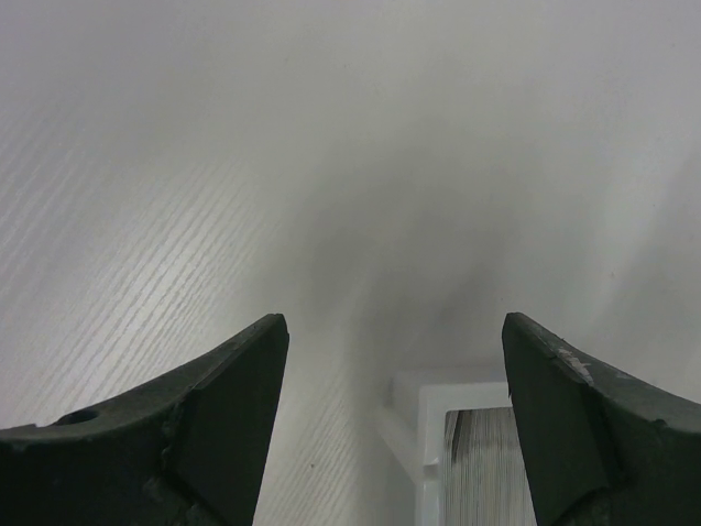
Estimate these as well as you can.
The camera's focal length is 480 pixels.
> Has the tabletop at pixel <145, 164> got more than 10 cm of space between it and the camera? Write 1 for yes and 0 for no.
1
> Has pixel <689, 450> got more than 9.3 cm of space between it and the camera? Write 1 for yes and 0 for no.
0
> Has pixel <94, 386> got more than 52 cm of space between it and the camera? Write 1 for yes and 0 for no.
0
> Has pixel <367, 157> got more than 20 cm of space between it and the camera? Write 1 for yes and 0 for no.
1
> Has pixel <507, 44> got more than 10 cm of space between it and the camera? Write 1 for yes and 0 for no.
1
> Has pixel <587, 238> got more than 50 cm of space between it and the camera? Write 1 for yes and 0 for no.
0
